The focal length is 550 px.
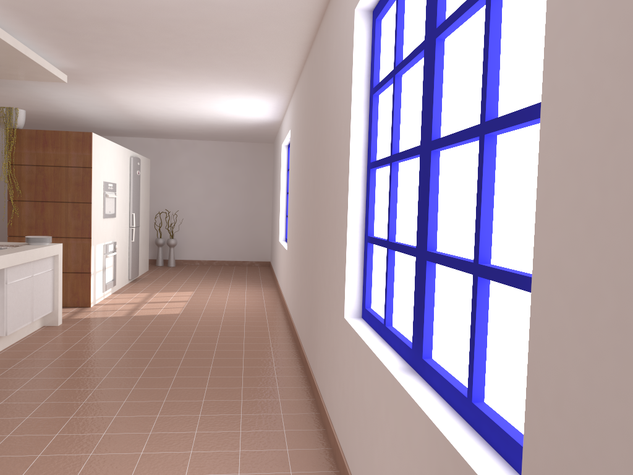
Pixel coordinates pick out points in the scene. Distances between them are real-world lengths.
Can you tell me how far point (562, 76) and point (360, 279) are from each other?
184cm

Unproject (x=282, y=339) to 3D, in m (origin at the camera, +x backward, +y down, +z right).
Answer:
(-5.08, 0.94, -0.32)

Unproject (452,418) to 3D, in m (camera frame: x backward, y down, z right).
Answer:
(-1.37, 0.45, 0.34)

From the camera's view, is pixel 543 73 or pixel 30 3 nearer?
pixel 543 73

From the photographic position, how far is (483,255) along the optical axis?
131cm

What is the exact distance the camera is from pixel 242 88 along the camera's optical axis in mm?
5950

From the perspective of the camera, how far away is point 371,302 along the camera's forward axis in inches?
101

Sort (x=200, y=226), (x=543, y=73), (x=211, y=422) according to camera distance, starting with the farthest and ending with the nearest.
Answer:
(x=200, y=226), (x=211, y=422), (x=543, y=73)

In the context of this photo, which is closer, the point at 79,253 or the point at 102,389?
the point at 102,389

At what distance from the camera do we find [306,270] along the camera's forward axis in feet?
14.1

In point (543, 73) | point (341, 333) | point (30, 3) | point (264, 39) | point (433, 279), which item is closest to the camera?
point (543, 73)

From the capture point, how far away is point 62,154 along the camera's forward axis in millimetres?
6172

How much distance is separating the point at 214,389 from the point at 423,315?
231 cm

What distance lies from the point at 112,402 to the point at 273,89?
12.5ft

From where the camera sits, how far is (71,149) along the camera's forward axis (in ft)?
20.3

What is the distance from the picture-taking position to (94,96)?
671 cm

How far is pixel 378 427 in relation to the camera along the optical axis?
6.22 feet

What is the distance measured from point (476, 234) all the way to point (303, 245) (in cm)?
329

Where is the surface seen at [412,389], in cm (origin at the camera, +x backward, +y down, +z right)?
(-159, 44, 28)

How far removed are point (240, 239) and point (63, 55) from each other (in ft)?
21.5

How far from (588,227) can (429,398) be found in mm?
893

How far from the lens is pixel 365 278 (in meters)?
2.56

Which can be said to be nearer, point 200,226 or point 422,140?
point 422,140
